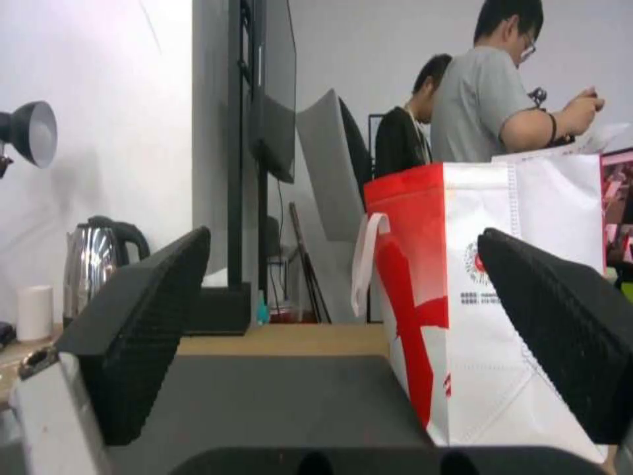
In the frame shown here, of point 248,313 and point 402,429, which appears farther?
point 248,313

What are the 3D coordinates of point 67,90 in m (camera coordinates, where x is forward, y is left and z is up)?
(0.948, 0.764, 0.343)

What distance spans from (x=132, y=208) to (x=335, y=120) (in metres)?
1.113

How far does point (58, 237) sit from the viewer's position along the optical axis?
96.1cm

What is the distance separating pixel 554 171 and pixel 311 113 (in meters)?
1.599

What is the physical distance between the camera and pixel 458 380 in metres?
0.403

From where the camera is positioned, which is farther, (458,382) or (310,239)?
(310,239)

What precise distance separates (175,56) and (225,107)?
1.021 feet

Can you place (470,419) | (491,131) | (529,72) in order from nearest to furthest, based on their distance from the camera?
1. (470,419)
2. (491,131)
3. (529,72)

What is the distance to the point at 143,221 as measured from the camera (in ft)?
3.172

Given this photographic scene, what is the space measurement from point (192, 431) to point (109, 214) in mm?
746

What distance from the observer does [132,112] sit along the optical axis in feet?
3.129

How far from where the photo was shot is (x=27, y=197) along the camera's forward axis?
0.955 m

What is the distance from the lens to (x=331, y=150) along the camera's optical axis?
185.7 centimetres

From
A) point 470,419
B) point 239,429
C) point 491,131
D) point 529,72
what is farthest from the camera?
point 529,72

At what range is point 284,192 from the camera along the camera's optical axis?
3.015 metres

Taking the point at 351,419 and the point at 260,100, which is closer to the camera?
the point at 351,419

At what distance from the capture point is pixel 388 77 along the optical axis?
2935mm

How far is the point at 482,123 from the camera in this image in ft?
3.549

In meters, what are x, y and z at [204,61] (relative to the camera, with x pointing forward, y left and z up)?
(1.042, 0.381, 0.443)

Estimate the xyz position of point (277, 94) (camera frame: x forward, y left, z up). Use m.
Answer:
(1.107, 0.150, 0.383)

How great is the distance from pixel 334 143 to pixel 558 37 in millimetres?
2401

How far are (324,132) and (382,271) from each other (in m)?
1.460
